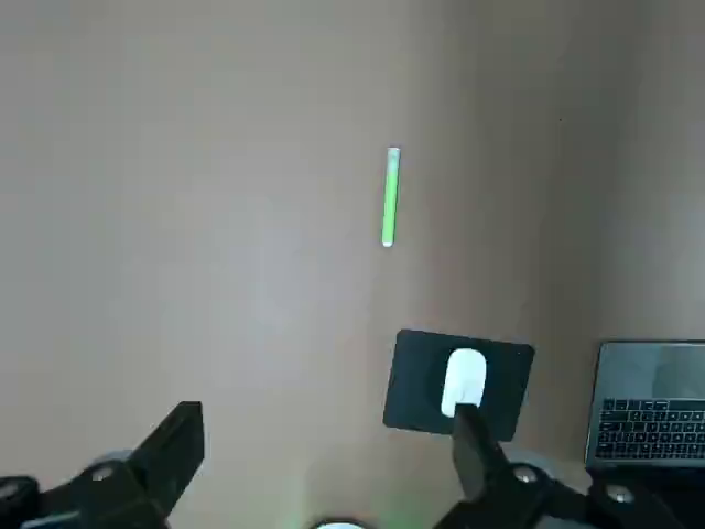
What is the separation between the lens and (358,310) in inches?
24.60

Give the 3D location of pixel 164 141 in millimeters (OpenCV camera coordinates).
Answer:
(-258, -175, 578)

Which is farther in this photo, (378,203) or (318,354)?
(318,354)

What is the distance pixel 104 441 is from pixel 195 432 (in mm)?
679

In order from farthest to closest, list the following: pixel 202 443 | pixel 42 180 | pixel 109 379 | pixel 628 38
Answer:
pixel 109 379
pixel 42 180
pixel 628 38
pixel 202 443

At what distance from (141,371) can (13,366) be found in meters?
0.197

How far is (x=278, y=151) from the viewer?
0.579 metres

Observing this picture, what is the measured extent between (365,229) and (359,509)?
45.8 centimetres

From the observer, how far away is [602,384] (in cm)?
63.9

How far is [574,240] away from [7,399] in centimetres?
88.7

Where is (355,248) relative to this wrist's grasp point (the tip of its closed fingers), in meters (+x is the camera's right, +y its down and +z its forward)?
(0.009, -0.082, 0.450)

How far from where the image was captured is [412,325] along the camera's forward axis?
629mm

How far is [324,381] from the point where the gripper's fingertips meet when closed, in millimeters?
508

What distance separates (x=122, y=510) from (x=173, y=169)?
1.897 ft

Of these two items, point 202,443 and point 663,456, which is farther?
point 663,456

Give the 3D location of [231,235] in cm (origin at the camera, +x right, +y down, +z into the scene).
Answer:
(-17.3, -5.0, 60.4)

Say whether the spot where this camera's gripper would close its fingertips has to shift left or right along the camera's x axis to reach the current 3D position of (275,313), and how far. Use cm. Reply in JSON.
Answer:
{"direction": "left", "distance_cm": 10.7}

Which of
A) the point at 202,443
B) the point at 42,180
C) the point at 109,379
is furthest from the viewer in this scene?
the point at 109,379

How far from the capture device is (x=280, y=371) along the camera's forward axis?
2.119 feet

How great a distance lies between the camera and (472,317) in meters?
0.625

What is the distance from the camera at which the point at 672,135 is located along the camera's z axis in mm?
568

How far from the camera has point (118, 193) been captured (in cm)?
59.3

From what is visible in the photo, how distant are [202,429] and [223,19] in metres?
0.567

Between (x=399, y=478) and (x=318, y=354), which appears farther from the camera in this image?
(x=399, y=478)

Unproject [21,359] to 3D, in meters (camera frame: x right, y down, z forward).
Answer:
(-0.508, 0.136, 0.646)

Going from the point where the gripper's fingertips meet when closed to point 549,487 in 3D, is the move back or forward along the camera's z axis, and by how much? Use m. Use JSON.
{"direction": "back", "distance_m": 0.065}

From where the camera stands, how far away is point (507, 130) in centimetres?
57.0
